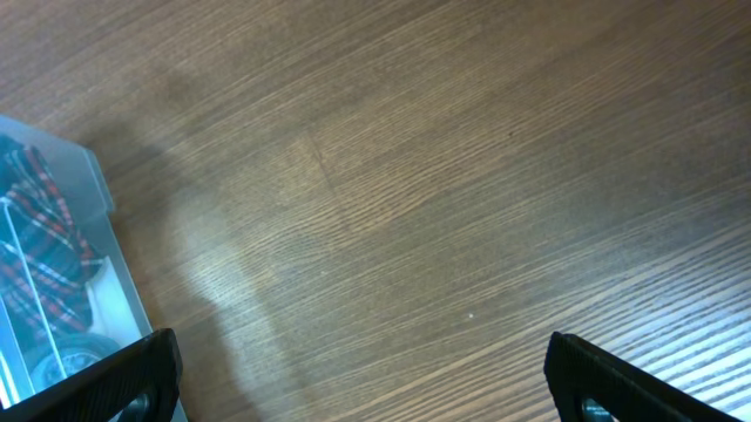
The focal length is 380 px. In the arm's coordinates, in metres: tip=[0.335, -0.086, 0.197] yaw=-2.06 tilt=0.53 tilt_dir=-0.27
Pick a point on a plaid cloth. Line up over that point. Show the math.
Plaid cloth: pixel (63, 261)
Where the gripper would land: (405, 276)
Offset right in the image ≈ -0.250 m
Offset up in the image ≈ 0.010 m
Image right, in the arm's axes = (cos(yaw), sin(yaw)) = (cos(-2.06), sin(-2.06)) = (-0.470, -0.883)
Image up, in the arm's axes = (-sin(yaw), cos(yaw)) = (0.883, -0.470)
Move = offset right · image right + offset up · image up = -0.250 · (-0.470, -0.883) + 0.010 · (0.883, -0.470) = (0.126, 0.216) m
Goal = tip + move = (0.335, -0.086) + (0.126, 0.216) = (0.461, 0.130) m
Distance to move = √(0.126² + 0.216²) = 0.250 m
Lined up to begin with (within 0.02 m)? 0.250 ≥ 0.02, so no
